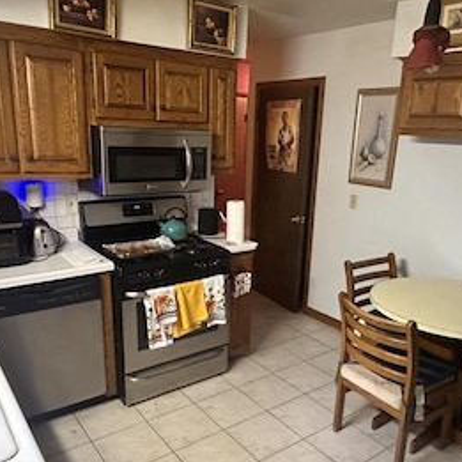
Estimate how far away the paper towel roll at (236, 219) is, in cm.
302.0
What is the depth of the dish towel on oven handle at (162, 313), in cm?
260.0
